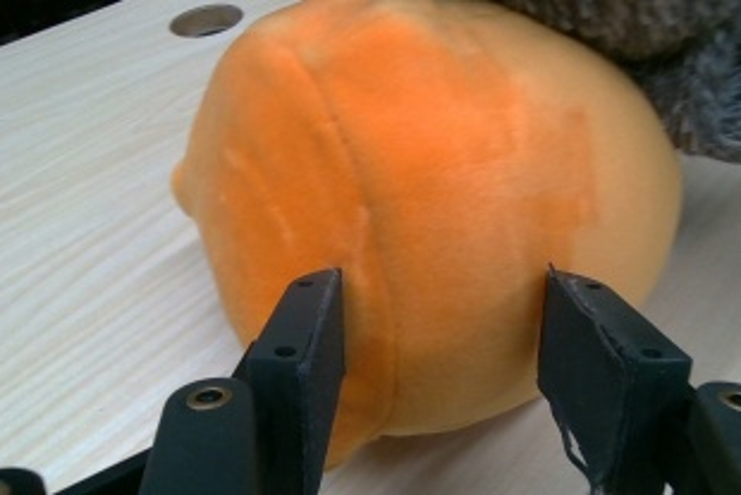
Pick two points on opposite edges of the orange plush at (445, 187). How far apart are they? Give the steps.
Real span ≈ 13.0 cm
Opposite edges: (217, 286), (646, 102)
Span in pixels = √((646 - 217)² + (286 - 102)²) = 467 px
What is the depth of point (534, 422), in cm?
15.7
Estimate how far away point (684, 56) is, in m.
0.145
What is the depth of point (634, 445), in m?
0.075
